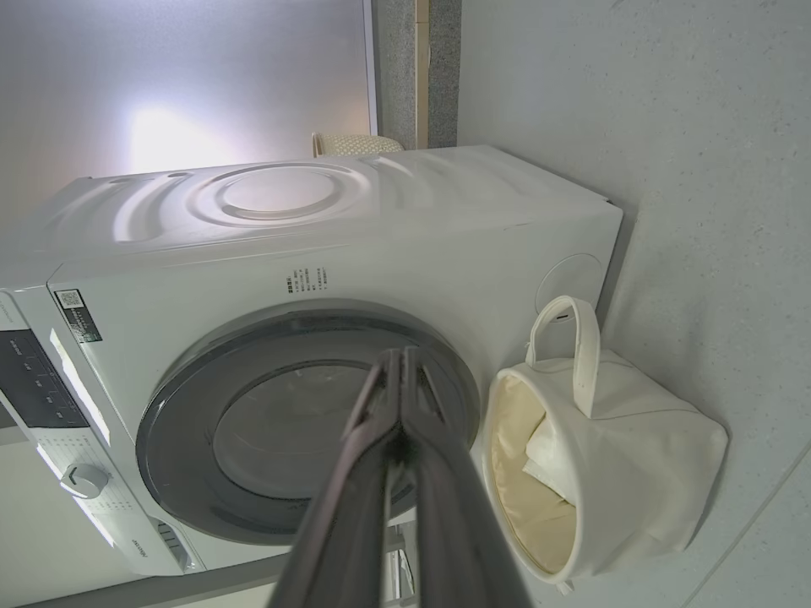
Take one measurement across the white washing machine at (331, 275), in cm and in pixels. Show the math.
Real span ≈ 85.7 cm
Opposite edges: (38, 450), (524, 162)
Span in the image = √((524 - 38)² + (450 - 162)²) = 565 px
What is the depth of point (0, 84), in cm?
101.3
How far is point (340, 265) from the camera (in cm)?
49.9
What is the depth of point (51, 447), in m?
0.524
